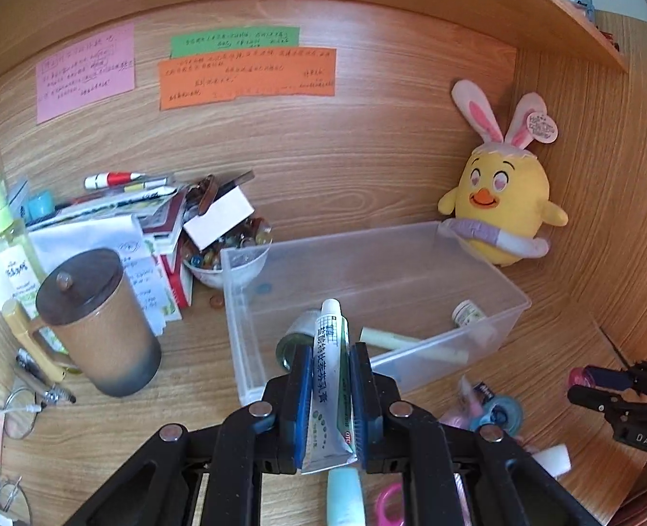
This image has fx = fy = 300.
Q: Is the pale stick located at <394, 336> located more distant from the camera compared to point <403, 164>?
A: no
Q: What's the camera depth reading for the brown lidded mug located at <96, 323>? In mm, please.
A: The camera is 166 millimetres from the brown lidded mug located at <96, 323>.
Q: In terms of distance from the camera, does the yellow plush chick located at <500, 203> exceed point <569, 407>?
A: yes
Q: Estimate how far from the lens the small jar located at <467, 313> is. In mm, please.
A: The depth is 277 millimetres.
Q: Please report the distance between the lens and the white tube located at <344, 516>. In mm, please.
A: Its depth is about 138 millimetres.
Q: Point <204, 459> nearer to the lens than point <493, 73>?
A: yes
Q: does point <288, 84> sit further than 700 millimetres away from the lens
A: no
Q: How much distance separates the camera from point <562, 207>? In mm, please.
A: It's 333 millimetres away.
